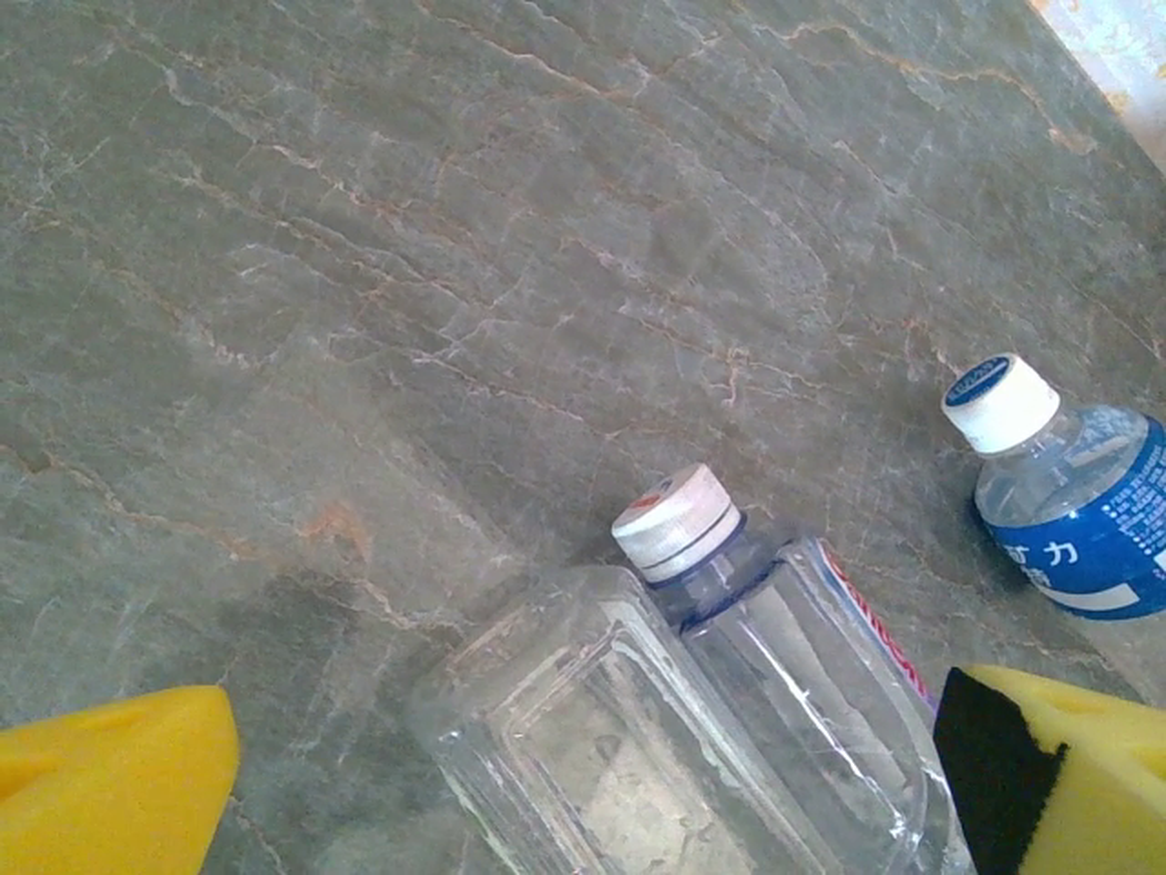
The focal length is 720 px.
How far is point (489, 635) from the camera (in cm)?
19.1
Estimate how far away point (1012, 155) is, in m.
0.34
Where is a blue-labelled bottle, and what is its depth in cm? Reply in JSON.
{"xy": [1070, 491], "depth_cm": 22.9}
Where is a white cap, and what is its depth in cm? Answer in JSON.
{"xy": [685, 514], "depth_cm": 18.2}
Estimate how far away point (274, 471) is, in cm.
18.9
